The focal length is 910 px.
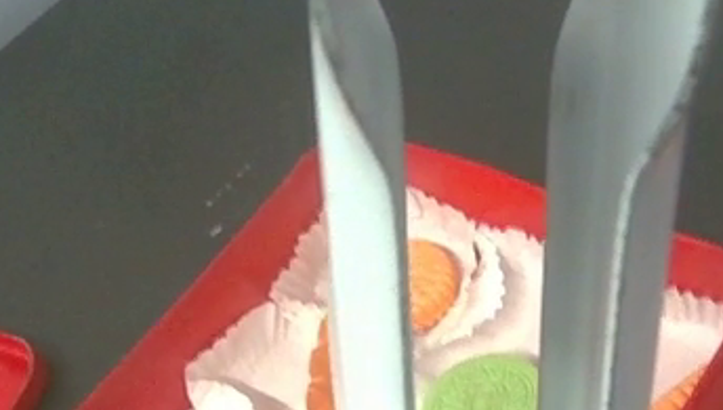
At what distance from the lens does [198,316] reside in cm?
34.1

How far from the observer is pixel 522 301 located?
33.6cm

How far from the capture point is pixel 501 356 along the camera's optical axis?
0.310 m

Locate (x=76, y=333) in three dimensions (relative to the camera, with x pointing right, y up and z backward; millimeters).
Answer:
(-127, -59, -427)

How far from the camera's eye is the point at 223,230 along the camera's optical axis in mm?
441

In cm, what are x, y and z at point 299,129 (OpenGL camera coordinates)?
(-3.0, 3.8, -47.3)

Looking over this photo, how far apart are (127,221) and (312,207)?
0.139 m

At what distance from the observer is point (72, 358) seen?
0.419 metres

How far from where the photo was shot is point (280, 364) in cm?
35.7

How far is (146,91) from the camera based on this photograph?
544mm

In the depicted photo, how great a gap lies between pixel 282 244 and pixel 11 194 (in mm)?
223

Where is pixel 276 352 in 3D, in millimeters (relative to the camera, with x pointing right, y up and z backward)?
(-32, -58, -361)

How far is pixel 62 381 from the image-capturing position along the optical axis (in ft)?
1.346

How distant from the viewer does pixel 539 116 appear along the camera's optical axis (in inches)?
16.51

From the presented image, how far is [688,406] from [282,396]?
0.537 ft
